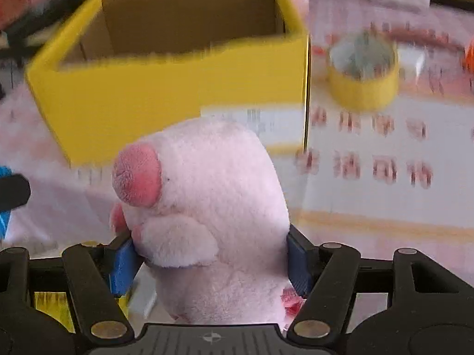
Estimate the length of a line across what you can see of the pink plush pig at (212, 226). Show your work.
Actual size ≈ 5.5 cm
Endpoints: (132, 237), (288, 217)
Size in pixels = √((288 - 132)² + (237 - 217)²) = 157 px
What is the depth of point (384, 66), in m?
0.363
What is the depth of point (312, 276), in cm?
9.3
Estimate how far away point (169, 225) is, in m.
0.107
